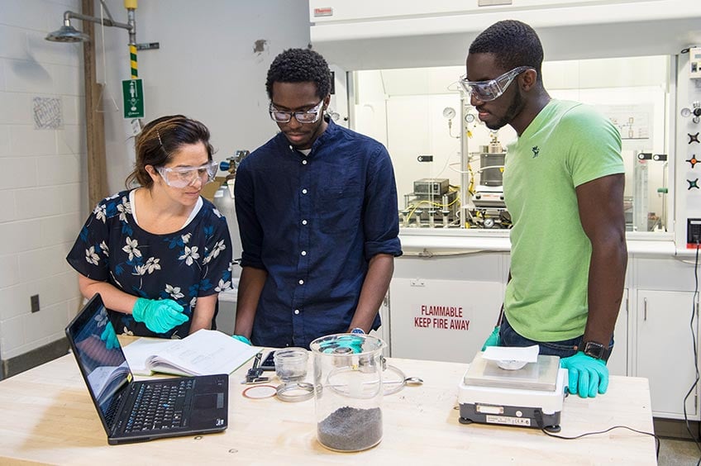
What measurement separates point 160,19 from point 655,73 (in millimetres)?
2859

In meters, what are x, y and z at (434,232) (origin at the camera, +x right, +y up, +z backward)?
(0.44, 0.00, -3.45)

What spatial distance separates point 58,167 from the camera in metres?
4.08

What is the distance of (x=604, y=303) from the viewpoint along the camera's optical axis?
1554 mm

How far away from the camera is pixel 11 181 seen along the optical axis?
379 cm

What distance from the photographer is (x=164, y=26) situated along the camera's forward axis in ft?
13.3

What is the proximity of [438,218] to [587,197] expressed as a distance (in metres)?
1.96

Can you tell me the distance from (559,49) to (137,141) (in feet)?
6.26

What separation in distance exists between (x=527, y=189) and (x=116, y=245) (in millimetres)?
1224

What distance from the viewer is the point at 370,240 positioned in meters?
1.99

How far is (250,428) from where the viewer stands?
1388 millimetres

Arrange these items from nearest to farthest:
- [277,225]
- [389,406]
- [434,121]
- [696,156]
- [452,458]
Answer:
1. [452,458]
2. [389,406]
3. [277,225]
4. [696,156]
5. [434,121]

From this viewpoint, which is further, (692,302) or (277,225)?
(692,302)

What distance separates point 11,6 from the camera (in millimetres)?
3740

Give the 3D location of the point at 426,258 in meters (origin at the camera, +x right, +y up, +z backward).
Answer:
(0.37, -0.12, -3.19)

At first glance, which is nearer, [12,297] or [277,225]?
[277,225]

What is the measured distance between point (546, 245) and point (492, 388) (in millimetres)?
471

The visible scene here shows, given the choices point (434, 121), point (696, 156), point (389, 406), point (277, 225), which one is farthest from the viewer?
point (434, 121)

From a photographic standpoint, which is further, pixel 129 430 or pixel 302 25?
pixel 302 25

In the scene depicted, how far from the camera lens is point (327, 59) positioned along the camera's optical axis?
128 inches

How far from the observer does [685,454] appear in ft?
9.39

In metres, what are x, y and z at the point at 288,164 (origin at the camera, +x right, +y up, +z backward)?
(-0.19, 0.21, -2.01)

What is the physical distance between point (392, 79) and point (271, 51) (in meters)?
0.77
